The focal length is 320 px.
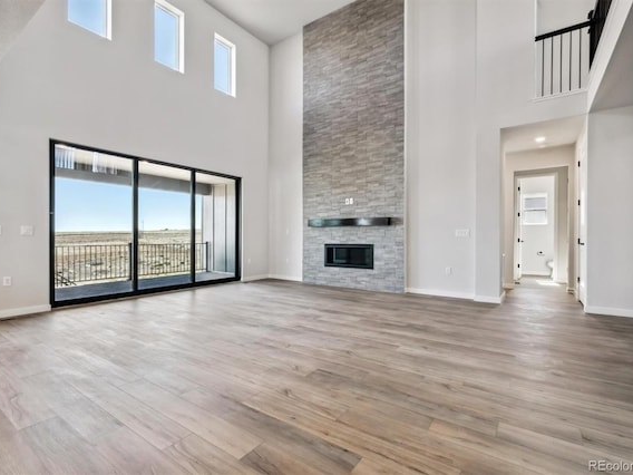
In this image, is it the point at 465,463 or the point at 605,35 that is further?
the point at 605,35

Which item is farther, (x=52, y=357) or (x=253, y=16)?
(x=253, y=16)

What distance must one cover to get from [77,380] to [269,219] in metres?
5.94

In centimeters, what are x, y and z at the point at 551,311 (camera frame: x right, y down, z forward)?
(319, 101, 447)

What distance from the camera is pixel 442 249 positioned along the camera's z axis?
5.68m

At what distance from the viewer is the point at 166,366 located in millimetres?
2424

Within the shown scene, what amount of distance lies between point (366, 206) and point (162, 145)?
155 inches

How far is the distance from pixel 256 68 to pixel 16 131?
5142 millimetres

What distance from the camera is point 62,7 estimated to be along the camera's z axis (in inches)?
169

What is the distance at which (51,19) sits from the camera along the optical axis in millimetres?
4203

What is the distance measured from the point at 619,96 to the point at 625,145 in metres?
0.69

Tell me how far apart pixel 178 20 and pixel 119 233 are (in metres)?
4.20

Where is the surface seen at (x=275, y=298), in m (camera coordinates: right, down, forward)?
(-0.68, 1.00, 5.22)

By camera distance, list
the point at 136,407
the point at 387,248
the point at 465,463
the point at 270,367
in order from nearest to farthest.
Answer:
the point at 465,463
the point at 136,407
the point at 270,367
the point at 387,248

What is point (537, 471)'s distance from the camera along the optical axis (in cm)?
140

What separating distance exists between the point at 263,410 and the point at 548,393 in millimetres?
1828

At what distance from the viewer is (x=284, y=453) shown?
1.47 m

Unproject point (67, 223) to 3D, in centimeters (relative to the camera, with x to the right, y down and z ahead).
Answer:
(-367, -20, 454)

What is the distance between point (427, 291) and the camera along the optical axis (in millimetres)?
5775

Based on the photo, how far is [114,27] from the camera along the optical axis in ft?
16.0

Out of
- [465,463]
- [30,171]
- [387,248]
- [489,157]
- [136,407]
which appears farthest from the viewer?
[387,248]

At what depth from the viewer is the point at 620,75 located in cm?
346

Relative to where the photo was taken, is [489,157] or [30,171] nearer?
[30,171]
